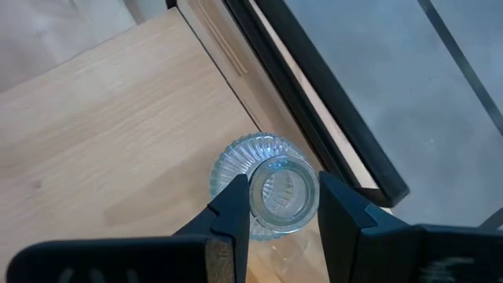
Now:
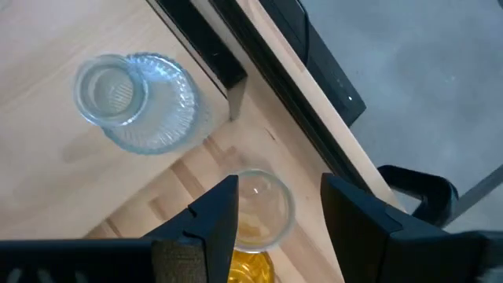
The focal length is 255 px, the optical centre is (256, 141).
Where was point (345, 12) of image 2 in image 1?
[339, 71]
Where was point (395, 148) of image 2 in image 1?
hidden
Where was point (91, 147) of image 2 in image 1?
[139, 210]
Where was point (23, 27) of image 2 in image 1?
[88, 79]
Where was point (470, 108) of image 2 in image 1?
[448, 169]
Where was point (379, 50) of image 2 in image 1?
[368, 108]
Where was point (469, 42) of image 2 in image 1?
[445, 110]
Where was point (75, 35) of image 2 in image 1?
[139, 91]
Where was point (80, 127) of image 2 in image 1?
[130, 187]
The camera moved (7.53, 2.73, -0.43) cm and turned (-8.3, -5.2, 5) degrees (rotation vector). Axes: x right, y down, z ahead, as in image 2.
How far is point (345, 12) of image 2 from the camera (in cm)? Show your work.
Same point in image 1: (339, 71)
Lens distortion: small
Corrected for the turn = (339, 71) rotated by (8.3, 5.2, -5) degrees = (362, 17)
Disparity in x = 362 − 345 = 17 px
Pixels from centre = 362 − 256 = 106 px
Depth = (focal length × move right − pixels from centre × move ahead) ÷ disparity = (255 × 7.53 − 106 × (-0.43)) ÷ 17 = (1920.15 − (-45.58)) ÷ 17 = 1965.73 ÷ 17 = 115.6 cm
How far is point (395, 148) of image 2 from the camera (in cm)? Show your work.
Same point in image 1: hidden, so can't triangulate
Estimated depth ≈ 118.1 cm
